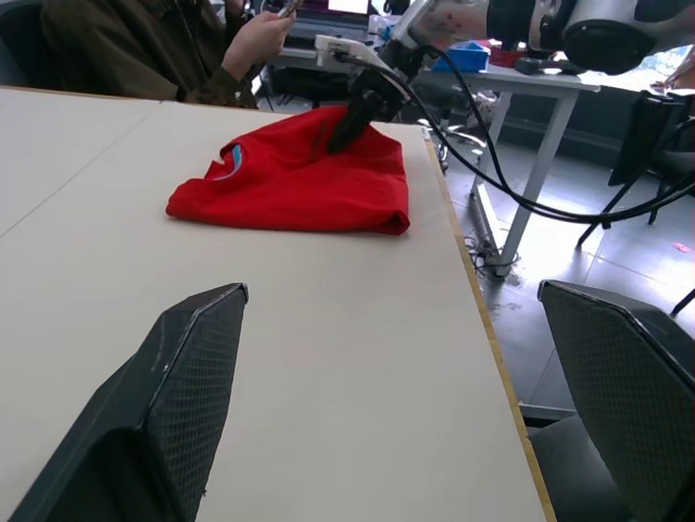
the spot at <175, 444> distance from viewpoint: 6 centimetres
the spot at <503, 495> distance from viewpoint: 21 centimetres
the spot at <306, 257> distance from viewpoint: 34 centimetres
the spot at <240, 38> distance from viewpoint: 78 centimetres
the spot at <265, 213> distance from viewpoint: 37 centimetres
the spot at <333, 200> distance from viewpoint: 40 centimetres
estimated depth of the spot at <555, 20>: 36 centimetres
